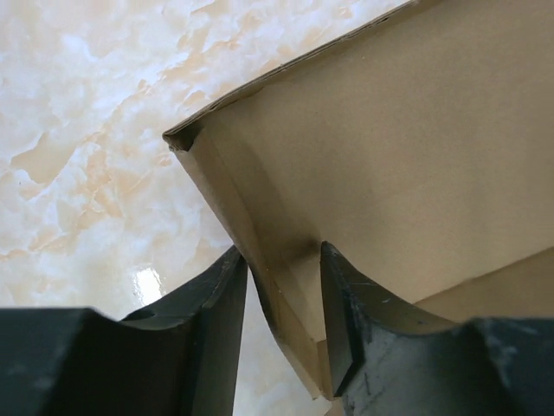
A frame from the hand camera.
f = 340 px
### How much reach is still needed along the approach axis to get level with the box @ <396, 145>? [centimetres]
4.3

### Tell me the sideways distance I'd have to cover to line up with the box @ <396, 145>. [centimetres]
5.2 to the right

